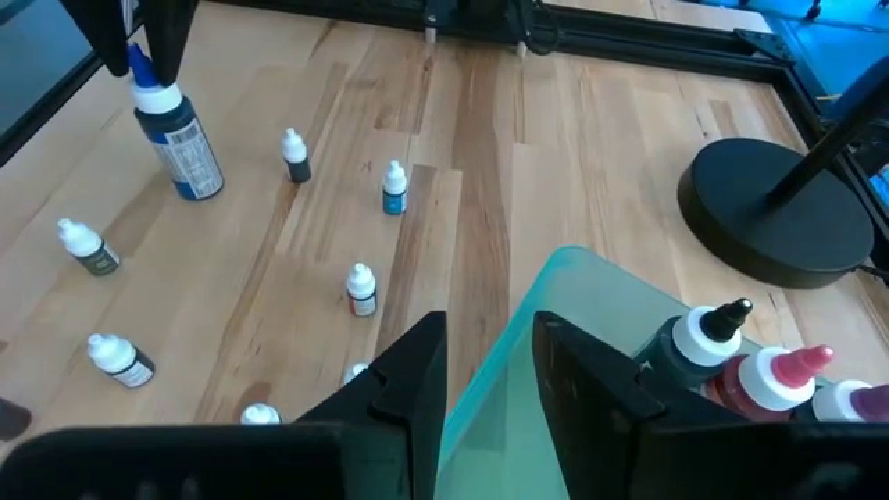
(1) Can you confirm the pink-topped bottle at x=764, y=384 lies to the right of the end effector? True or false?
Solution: True.
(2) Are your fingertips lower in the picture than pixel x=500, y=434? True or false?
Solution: False.
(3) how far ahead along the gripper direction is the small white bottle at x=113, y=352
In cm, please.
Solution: About 11.1 cm.
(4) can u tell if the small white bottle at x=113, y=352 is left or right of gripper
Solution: Left.
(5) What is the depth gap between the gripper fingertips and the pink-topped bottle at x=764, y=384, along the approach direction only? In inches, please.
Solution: About 3.1 in.
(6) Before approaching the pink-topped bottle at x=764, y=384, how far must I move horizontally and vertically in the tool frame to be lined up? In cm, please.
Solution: Right 13.6 cm, down 7.6 cm.
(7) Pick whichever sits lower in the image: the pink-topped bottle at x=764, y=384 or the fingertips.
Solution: The pink-topped bottle at x=764, y=384.
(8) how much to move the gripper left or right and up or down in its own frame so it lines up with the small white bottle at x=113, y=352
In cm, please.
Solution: Left 19.3 cm, down 8.0 cm.
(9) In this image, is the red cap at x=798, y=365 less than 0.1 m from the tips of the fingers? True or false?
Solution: False.
